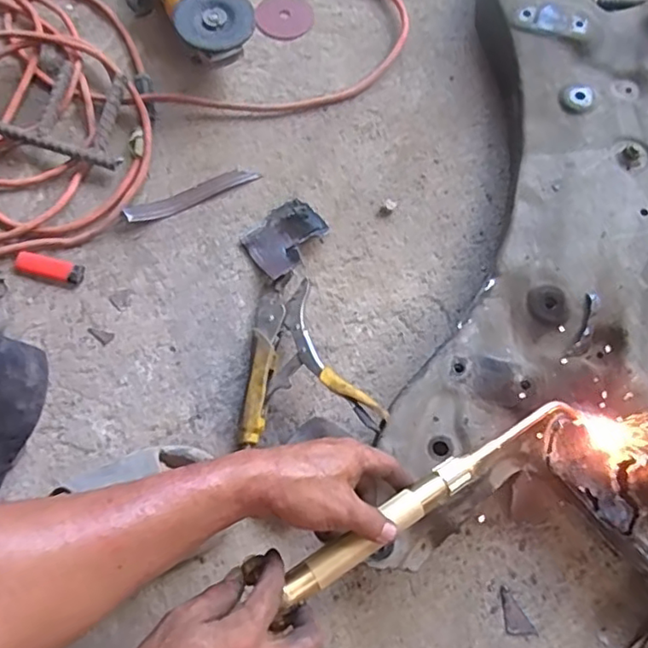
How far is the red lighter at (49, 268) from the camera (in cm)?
71.0
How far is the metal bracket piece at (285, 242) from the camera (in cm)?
73.0
